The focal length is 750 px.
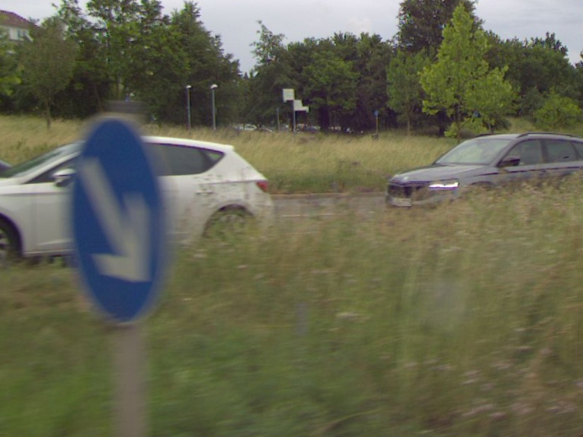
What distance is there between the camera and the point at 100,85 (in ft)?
209

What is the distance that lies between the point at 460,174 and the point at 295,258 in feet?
20.2

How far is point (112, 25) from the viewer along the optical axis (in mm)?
59547

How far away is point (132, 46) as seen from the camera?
6014 centimetres

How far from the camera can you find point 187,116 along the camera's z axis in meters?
64.0

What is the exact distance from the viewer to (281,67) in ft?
243

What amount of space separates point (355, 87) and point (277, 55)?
369 inches

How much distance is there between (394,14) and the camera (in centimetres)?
6885

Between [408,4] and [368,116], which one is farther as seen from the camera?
[368,116]

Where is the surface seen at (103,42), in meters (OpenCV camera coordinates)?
(-15.44, -14.12, 63.40)

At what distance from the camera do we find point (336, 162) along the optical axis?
90.3 feet

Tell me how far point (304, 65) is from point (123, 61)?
19550mm

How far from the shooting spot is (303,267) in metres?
5.52

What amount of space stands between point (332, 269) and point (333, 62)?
69.1m

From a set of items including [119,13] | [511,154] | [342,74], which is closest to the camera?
[511,154]

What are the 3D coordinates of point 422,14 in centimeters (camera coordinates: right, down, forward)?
(1250, -1867, 6931)

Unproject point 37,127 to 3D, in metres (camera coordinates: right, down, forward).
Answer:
(-0.77, -0.28, 2.40)

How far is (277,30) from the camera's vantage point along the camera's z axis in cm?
7310

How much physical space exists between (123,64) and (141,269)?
5545cm

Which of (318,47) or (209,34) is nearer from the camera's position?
(209,34)

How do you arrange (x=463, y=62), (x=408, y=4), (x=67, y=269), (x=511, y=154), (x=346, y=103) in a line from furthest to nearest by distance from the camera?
(x=346, y=103) → (x=408, y=4) → (x=463, y=62) → (x=511, y=154) → (x=67, y=269)

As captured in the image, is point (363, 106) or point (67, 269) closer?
point (67, 269)

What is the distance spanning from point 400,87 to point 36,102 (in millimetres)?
54895
